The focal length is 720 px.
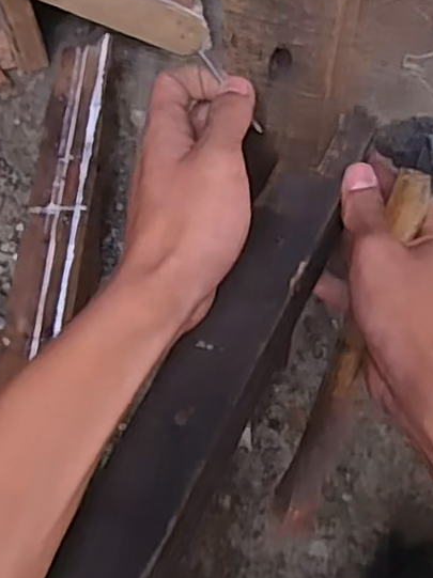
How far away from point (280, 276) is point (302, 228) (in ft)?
0.099

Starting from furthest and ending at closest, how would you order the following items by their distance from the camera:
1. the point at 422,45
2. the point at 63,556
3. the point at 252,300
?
the point at 422,45
the point at 252,300
the point at 63,556

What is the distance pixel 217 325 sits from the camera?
359 mm

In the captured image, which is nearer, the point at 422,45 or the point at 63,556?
the point at 63,556

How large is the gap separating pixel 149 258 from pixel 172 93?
9.1 centimetres

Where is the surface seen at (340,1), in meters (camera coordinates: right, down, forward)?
(0.053, -0.122, 0.298)

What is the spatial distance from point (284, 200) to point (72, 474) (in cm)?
18.4

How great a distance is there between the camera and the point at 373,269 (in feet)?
1.128

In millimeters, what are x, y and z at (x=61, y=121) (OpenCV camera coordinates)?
(-162, -177, 743)

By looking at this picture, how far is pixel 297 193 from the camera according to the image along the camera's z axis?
389 millimetres

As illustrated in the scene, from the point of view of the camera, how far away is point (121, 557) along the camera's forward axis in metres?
0.313

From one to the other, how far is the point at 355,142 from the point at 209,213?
13.5cm

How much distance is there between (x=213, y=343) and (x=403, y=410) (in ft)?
0.310

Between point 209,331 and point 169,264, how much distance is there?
2.32 inches

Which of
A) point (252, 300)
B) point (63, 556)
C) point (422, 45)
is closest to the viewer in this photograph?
point (63, 556)

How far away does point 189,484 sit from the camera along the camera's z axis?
32.5 cm

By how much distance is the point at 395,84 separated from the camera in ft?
2.821

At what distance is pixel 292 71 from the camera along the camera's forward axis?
343mm

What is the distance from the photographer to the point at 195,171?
1.021 feet

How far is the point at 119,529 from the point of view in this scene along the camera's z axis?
319 mm

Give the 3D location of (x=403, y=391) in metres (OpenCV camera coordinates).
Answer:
(0.085, 0.046, 0.330)
